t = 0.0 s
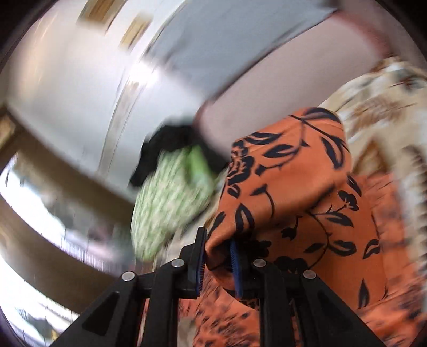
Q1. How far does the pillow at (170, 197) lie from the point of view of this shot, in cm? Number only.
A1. 47.7

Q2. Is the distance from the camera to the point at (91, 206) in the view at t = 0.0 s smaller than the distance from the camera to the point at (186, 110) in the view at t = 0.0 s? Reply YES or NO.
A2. NO

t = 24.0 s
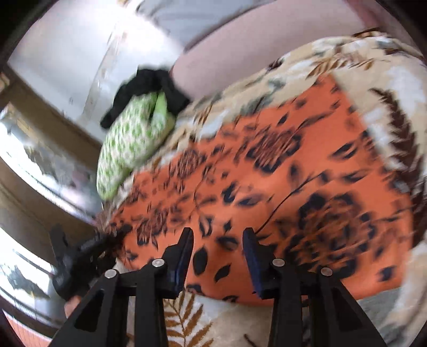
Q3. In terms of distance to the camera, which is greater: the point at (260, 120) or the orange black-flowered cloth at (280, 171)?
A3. point at (260, 120)

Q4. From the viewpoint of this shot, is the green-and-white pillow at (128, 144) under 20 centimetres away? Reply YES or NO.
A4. NO

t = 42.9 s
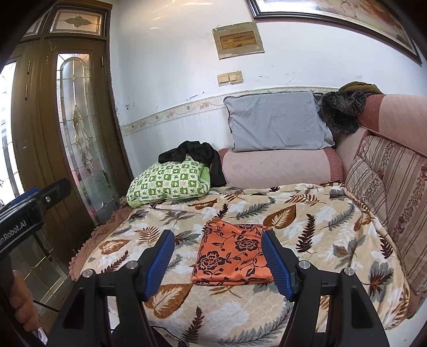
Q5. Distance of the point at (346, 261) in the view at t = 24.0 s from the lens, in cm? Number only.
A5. 7.8

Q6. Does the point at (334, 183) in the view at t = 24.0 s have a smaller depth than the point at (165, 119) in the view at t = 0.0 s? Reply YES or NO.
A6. YES

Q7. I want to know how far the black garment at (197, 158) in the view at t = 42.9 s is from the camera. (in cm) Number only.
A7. 97.0

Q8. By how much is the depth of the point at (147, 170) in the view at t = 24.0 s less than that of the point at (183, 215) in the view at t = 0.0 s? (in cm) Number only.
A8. 7.4

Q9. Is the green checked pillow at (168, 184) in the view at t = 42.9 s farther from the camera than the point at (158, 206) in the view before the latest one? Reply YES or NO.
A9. YES

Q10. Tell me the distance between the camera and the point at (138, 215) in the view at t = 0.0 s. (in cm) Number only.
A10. 57.5

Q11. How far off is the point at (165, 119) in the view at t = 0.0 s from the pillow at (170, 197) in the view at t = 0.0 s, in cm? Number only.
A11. 45.4

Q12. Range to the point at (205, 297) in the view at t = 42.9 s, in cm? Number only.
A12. 36.6

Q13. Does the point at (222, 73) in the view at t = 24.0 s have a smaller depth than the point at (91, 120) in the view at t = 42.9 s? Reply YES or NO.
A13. YES

